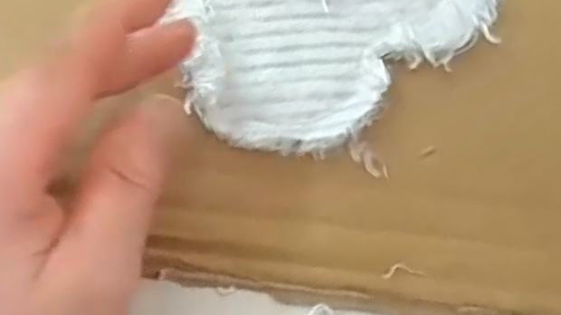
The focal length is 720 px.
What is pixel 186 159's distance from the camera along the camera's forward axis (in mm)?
260

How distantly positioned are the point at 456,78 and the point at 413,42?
0.88 inches

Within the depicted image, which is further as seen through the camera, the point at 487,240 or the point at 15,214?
the point at 487,240

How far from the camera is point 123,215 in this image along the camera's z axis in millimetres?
197

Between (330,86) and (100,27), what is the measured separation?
97 mm

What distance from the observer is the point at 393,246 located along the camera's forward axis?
0.813 feet

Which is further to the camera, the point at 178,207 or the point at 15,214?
the point at 178,207

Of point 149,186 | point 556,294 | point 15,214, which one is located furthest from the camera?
point 556,294

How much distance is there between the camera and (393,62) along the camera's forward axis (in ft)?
0.891

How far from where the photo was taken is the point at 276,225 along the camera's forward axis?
252 millimetres

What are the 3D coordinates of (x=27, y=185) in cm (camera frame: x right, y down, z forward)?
(-6.3, 0.7, 18.2)

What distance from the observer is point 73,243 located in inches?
7.33

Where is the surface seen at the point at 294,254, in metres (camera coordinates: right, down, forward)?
(0.005, 0.034, 0.249)

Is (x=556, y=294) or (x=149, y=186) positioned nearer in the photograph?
(x=149, y=186)

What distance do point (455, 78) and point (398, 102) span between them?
0.026 metres

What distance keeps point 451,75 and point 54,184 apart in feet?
0.507

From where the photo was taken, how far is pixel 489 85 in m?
0.274

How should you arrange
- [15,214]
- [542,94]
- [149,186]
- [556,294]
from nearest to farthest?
1. [15,214]
2. [149,186]
3. [556,294]
4. [542,94]

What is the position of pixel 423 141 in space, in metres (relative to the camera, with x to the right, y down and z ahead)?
(0.052, -0.006, 0.262)

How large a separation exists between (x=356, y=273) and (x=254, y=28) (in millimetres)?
100

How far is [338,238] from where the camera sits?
249mm

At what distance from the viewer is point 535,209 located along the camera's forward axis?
0.829 ft
